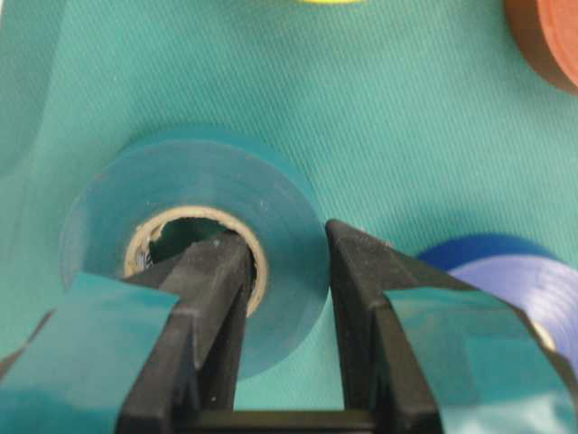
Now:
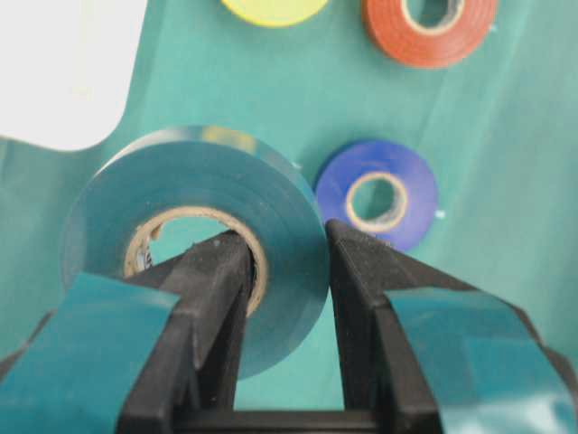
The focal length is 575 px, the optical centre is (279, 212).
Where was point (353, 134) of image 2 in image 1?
[458, 228]
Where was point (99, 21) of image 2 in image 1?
out of view
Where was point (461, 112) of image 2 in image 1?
out of view
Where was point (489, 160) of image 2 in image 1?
out of view
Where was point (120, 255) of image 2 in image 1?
moved
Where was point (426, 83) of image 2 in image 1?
out of view
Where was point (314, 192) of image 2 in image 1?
hidden
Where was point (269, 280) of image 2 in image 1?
moved
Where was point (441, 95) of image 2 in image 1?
out of view
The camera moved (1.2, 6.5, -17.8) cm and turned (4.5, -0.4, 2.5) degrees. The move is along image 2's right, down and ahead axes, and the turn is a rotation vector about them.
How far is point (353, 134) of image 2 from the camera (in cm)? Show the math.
Same point in image 1: (458, 228)
Lens distortion: small
Without the rotation = (458, 228) rotated by (-4.5, 0.4, -2.5) degrees = (465, 265)
Shift in y = 265 - 134 = 131 px
Pixels from centre = 265 - 212 = 53 px
Depth = (focal length * move down - pixels from centre * move ahead) / shift = (575 * 6.5 - 53 * (-17.8)) / 131 = (3737.5 - (-943.4)) / 131 = 4680.9 / 131 = 35.7 cm
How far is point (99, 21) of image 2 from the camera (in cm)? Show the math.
Same point in image 1: out of view, so can't triangulate
Depth by eye ~ 33.0 cm
